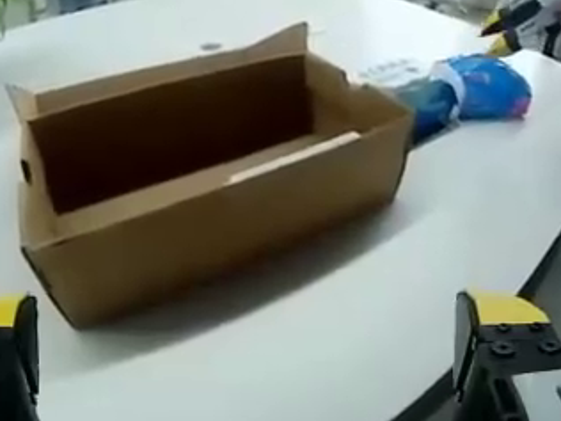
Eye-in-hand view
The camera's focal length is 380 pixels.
1. What's the range from the camera to point x=354, y=61?
58.7 centimetres.
2. camera to point x=263, y=87 distance pls
36.3 centimetres.
3. how far apart point x=354, y=61 and point x=373, y=103
31.0 centimetres.
4. How far does the camera sit from point x=128, y=169?
32.8 centimetres.
